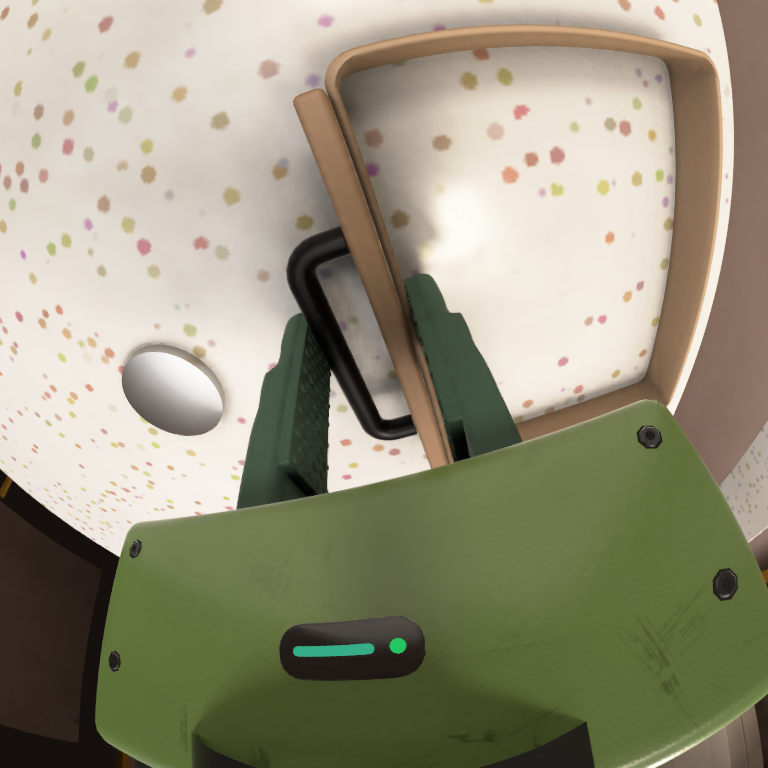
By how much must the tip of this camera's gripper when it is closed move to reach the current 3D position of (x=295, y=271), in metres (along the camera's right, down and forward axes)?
(-0.019, -0.001, -0.041)

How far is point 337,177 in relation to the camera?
0.07m

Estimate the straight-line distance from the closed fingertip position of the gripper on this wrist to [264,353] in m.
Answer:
0.05

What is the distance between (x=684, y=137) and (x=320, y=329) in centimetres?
18.1

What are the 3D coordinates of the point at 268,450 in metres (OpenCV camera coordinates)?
(-0.028, 0.016, 0.079)

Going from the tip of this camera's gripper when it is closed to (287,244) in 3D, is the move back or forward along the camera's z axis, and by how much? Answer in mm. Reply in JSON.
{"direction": "back", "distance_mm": 21}

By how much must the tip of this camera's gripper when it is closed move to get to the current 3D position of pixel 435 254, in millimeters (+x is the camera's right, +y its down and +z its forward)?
(29, -17, -12)

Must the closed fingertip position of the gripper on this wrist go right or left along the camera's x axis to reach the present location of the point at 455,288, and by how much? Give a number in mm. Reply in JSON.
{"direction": "right", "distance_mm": 38}

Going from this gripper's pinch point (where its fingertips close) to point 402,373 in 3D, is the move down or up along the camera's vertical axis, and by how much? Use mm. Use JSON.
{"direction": "down", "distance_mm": 31}

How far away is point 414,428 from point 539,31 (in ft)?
0.52

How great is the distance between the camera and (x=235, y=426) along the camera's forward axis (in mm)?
184

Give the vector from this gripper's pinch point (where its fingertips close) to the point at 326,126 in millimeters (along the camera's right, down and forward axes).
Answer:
(-5, -25, -78)

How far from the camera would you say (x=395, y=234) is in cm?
12.3

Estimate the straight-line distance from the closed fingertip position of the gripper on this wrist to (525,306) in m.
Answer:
0.07

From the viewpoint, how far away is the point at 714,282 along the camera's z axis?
0.461 feet

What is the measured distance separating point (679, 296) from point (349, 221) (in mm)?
174

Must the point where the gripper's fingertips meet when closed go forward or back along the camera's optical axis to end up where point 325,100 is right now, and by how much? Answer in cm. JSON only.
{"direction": "back", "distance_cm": 8.2}

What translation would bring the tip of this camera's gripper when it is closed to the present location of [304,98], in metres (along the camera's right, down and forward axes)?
(-0.010, -0.030, -0.083)

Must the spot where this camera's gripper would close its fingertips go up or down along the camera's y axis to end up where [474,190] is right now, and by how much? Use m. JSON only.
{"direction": "up", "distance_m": 0.038}

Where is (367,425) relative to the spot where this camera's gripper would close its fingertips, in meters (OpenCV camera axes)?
(0.001, 0.052, 0.008)
